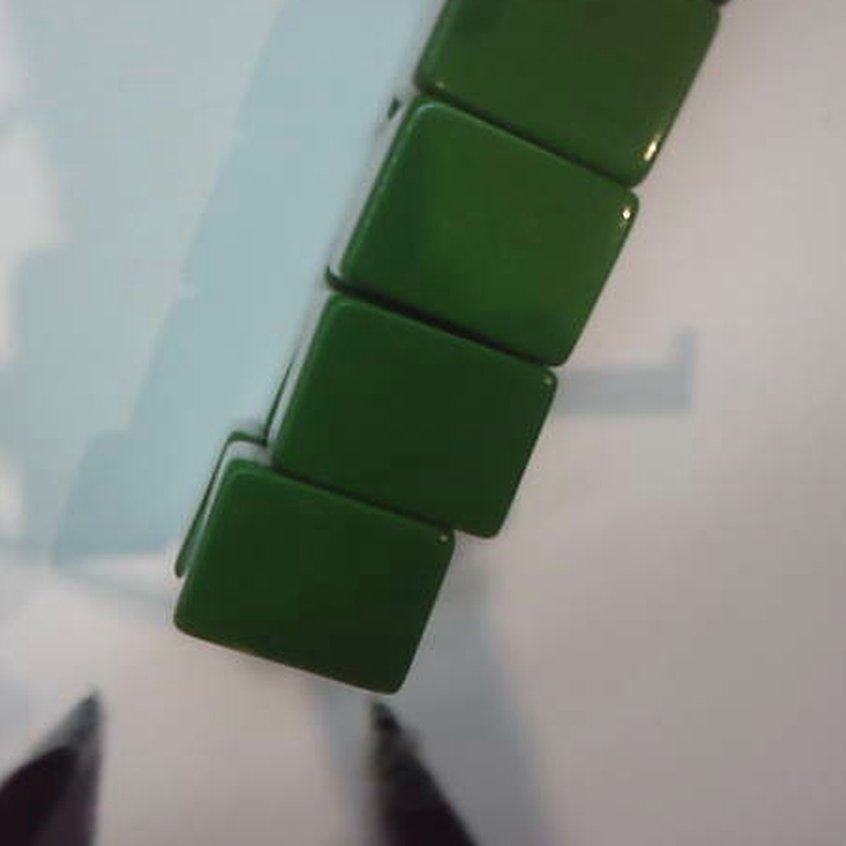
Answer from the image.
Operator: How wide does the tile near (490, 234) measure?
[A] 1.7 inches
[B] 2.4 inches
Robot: A
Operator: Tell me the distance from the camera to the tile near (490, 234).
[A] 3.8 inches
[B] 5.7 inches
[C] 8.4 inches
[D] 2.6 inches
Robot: B
